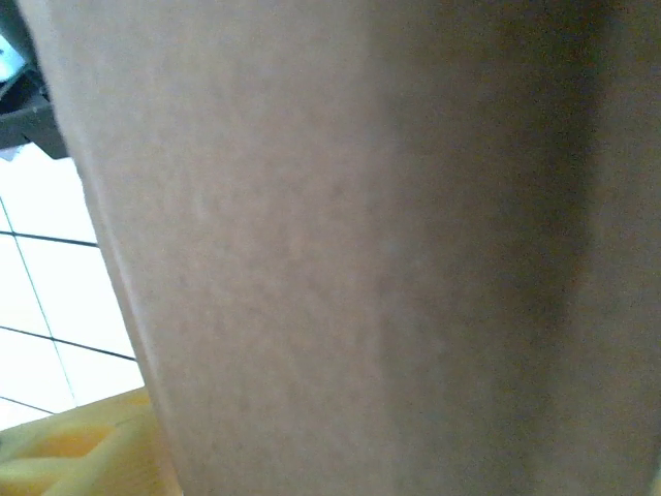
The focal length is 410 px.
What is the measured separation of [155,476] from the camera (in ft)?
0.24

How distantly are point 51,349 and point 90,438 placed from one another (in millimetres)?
363

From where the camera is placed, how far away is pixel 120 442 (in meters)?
0.07

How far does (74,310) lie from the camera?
0.33 m

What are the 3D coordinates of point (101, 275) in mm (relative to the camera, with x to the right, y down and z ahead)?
(-168, 18, 300)

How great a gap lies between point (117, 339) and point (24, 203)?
12.3 centimetres

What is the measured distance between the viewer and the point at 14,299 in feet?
1.16

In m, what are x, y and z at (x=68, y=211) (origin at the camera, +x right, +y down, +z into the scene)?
(-0.183, -0.028, 0.286)

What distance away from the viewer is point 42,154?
10.77 inches

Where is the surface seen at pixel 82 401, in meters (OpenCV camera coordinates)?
(-0.233, 0.143, 0.383)

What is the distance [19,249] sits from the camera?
1.060 feet

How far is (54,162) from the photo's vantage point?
27.3cm

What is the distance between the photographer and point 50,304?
338 millimetres

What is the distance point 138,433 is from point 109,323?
290 millimetres

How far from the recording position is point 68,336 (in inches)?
13.68
